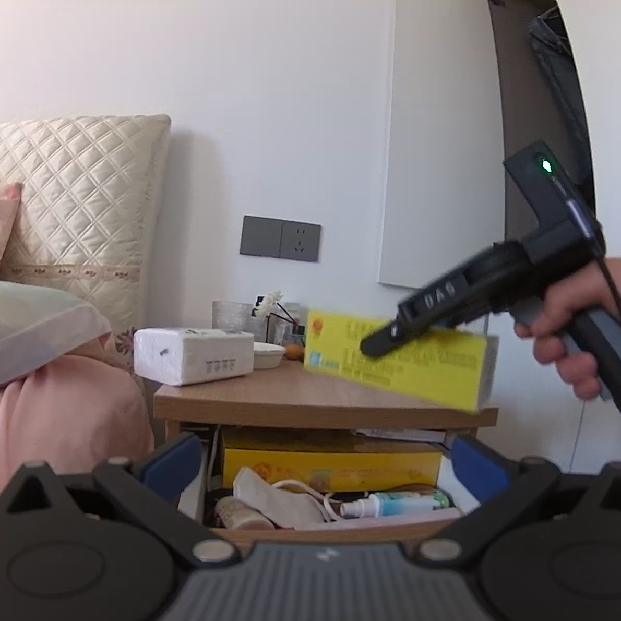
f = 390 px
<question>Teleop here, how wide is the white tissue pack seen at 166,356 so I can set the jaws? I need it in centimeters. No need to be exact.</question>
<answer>~6 cm.</answer>
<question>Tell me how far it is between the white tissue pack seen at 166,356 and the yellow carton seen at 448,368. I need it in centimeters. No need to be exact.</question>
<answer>~30 cm.</answer>
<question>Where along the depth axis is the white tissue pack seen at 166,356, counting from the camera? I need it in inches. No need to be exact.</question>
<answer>~16 in.</answer>
